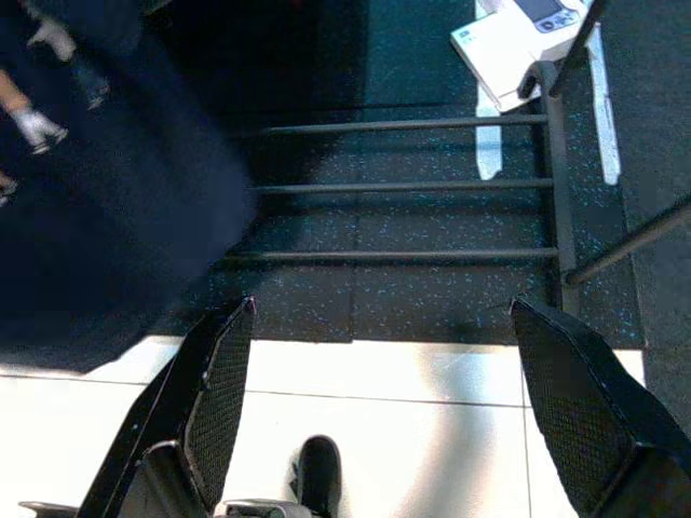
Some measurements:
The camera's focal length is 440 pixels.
Measured from the camera, the floor tiles located at <432, 422> is 25.9 in away.
The spot at <317, 59> is at a depth of 36.0 in.
The distance from the camera to the spot at <391, 393> is 26.9 in.
The spot at <556, 270> is at a depth of 23.7 in.
In the comparison between the spot at <349, 114> and the spot at <394, 269>, the closer to the camera is the spot at <394, 269>.
The 3D distance between the spot at <556, 270> and the floor tiles located at <432, 422> comes to 11.3 in.
